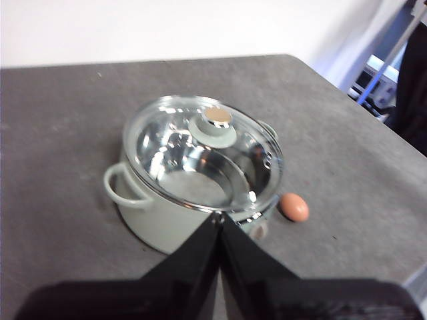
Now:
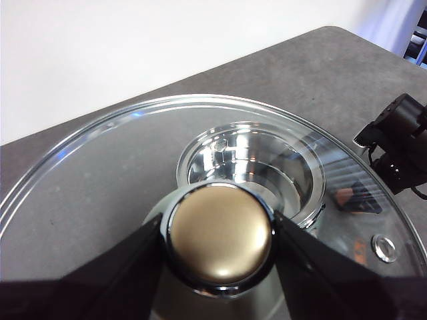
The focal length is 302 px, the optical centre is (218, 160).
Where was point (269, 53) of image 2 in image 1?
[233, 61]
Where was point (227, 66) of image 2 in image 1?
[189, 62]
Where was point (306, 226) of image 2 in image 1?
[255, 216]
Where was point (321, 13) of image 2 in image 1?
[284, 40]
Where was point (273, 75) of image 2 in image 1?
[234, 81]
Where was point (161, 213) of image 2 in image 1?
on the gripper
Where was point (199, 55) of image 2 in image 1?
[164, 41]
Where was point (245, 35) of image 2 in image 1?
[214, 37]
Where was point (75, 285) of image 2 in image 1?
on the gripper
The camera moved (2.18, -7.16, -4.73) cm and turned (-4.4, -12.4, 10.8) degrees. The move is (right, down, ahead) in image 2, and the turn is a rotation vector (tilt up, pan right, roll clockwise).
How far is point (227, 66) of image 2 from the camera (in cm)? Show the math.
Match in image 1: (189, 62)
Lens distortion: small
With the camera's turn undone = (189, 62) rotated by (4.4, 12.4, -10.8) degrees = (234, 37)
Shift in y = 37 − 66 = -29 px
Pixels from centre = 37 − 160 = -123 px
Depth = (focal length × move down − pixels from centre × move ahead) ÷ shift = (302 × (-7.16) − (-123) × (-4.73)) ÷ (-29) = (-2162.32 − 581.79) ÷ (-29) = -2744.11 ÷ (-29) = 94.6 cm
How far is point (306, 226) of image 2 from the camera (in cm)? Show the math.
Match in image 1: (255, 216)
Lens distortion: small
With the camera's turn undone = (255, 216) rotated by (4.4, 12.4, -10.8) degrees = (331, 180)
Shift in y = 180 − 226 = -46 px
Pixels from centre = 180 − 160 = 20 px
Depth = (focal length × move down − pixels from centre × move ahead) ÷ shift = (302 × (-7.16) − 20 × (-4.73)) ÷ (-46) = (-2162.32 − (-94.6)) ÷ (-46) = -2067.72 ÷ (-46) = 45.0 cm
